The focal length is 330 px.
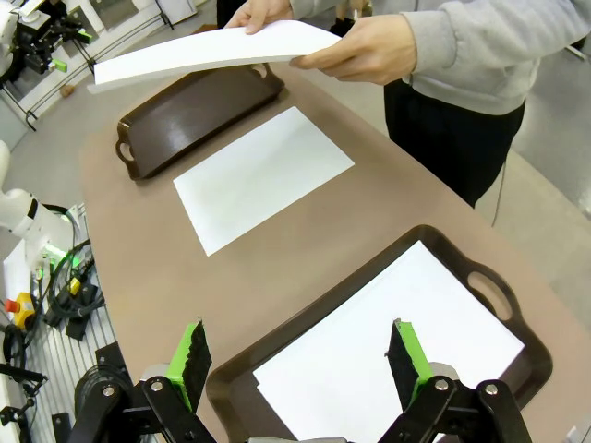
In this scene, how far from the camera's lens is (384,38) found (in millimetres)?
322

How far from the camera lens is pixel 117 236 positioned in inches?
24.13

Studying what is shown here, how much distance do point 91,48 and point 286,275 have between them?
4387 millimetres

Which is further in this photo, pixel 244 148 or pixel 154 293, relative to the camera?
pixel 244 148

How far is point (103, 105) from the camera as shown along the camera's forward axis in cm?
276.2

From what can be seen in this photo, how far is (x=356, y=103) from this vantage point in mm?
1922

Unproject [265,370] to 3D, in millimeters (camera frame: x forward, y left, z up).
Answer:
(423, 43, -187)

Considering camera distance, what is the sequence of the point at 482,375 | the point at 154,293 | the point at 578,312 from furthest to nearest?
1. the point at 578,312
2. the point at 154,293
3. the point at 482,375

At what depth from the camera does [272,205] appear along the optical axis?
56.0 cm

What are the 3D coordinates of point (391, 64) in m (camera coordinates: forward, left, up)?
(0.339, -0.108, 0.193)

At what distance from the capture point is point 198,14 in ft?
11.309

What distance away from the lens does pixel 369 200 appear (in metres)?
0.524

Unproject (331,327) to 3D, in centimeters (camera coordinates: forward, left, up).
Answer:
(43.4, -4.5, -12.8)

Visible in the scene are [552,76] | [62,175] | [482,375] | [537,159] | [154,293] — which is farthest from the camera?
[62,175]

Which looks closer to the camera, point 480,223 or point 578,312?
point 480,223

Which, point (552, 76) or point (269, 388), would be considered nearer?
point (269, 388)

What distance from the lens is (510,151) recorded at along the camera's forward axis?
1.504 metres

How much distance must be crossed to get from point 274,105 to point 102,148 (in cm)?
49.4

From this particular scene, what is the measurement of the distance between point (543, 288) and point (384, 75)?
371 millimetres

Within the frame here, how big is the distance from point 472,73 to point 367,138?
227 millimetres

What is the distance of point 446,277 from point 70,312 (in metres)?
0.825

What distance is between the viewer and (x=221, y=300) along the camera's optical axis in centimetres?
49.7

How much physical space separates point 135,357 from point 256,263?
0.260m
